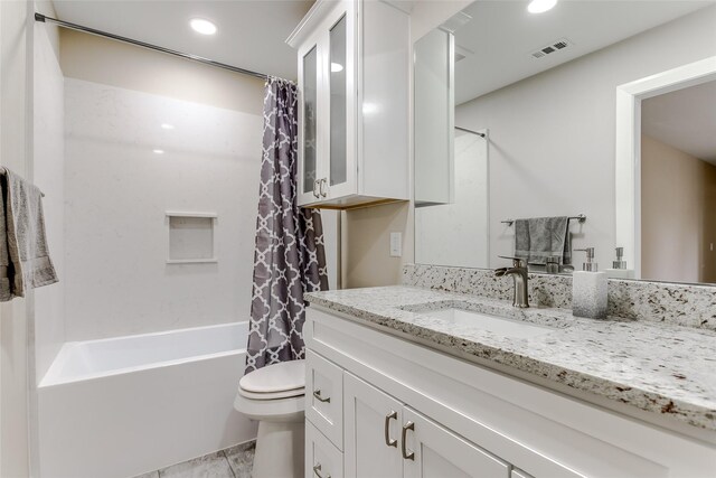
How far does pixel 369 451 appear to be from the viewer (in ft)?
3.20

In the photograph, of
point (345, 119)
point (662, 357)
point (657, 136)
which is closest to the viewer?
point (662, 357)

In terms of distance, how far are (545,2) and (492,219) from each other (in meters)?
0.74

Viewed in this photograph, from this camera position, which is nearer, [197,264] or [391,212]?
[391,212]

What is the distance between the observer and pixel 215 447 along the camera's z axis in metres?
2.00

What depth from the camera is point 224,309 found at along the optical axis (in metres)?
2.79

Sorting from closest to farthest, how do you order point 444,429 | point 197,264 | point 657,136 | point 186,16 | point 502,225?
point 444,429 → point 657,136 → point 502,225 → point 186,16 → point 197,264

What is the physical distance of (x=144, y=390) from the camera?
1.86 meters

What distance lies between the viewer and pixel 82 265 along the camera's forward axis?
7.57 ft

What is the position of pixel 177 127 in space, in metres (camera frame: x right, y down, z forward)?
(-1.37, -0.85, 2.62)

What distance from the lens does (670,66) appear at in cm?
89

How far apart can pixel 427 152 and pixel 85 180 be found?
2.27 metres

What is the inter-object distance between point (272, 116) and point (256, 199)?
102cm

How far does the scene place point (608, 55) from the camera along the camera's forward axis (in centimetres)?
100

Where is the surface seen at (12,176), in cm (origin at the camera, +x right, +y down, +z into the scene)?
(-112, -20, 113)

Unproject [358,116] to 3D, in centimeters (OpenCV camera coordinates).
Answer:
(0, -53, 151)

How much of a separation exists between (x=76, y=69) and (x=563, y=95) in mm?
2878

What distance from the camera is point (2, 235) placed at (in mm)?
1075

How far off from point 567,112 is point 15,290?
1.83m

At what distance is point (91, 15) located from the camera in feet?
6.79

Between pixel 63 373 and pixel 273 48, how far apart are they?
7.68ft

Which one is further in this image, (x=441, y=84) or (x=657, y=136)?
(x=441, y=84)

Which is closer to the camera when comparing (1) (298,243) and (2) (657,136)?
(2) (657,136)
